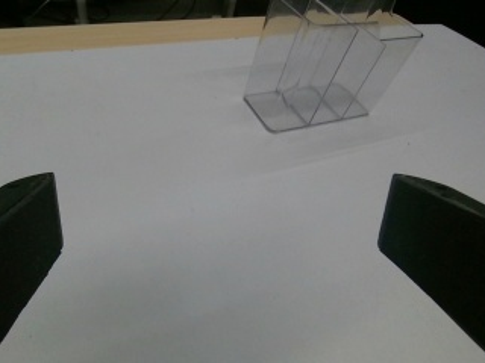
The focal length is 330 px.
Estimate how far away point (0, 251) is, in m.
0.065
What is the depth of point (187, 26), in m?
0.460
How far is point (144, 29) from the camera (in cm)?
43.8
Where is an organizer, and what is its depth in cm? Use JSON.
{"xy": [335, 47], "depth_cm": 25.5}
